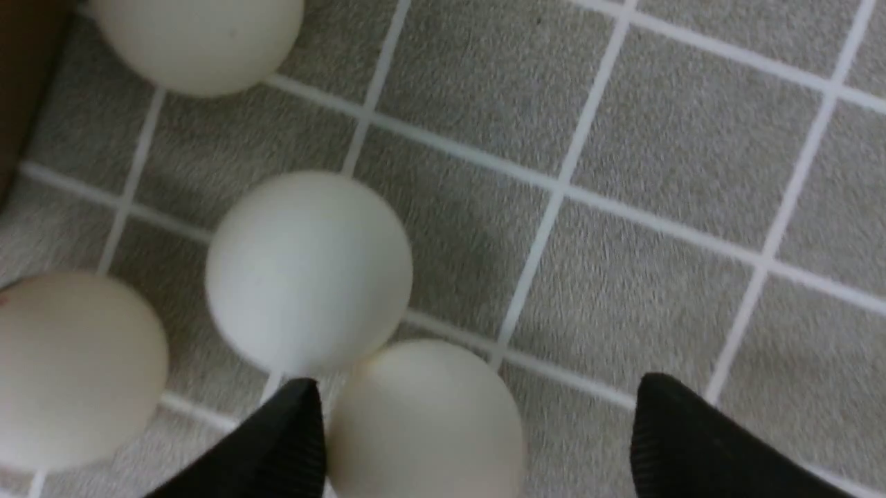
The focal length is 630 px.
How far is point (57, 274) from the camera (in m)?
0.128
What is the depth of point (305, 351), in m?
0.120
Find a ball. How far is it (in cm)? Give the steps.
Position in the image: (84, 357)
Opposite edges: (84, 273), (84, 463)
Size in pixels = 463 - 273 = 190 px
Real size ≈ 3.9 cm
Depth = focal length × real size / size in pixels = 630 × 3.9 / 190 = 12.9 cm
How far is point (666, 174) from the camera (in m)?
0.143
